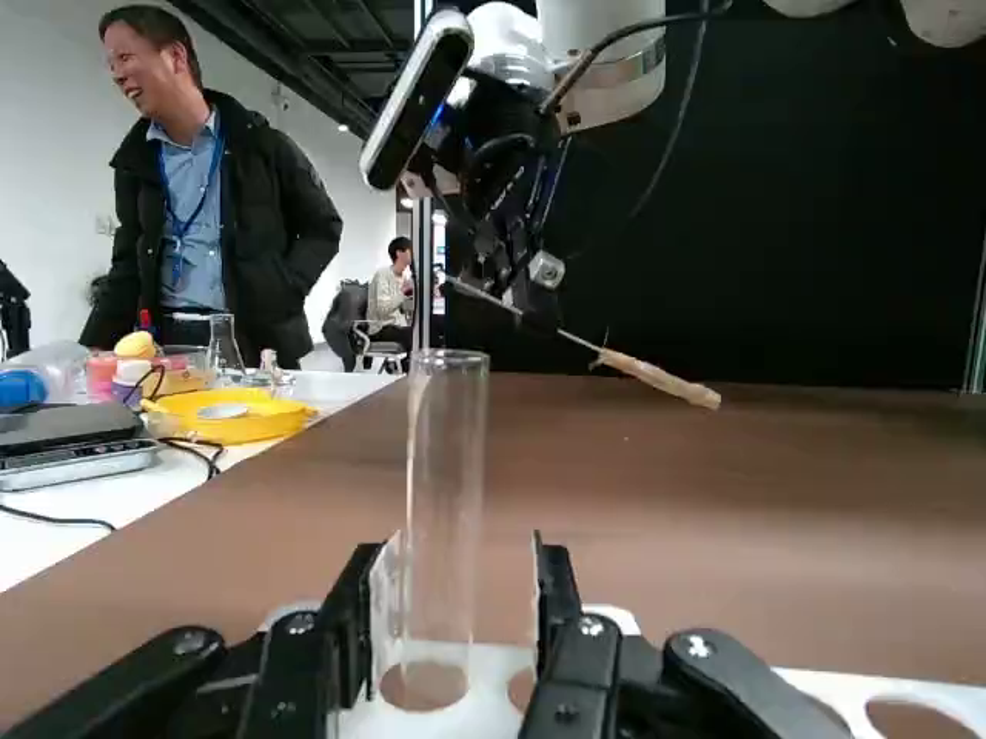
[request] Need the farther of the test tube at 447,407 and the dark jacket at 282,224 from the camera.
1) the test tube
2) the dark jacket
[reply] 2
[request] How long is the test tube at 447,407, as best you can tell?
1) 3 in
2) 6 in
[reply] 1
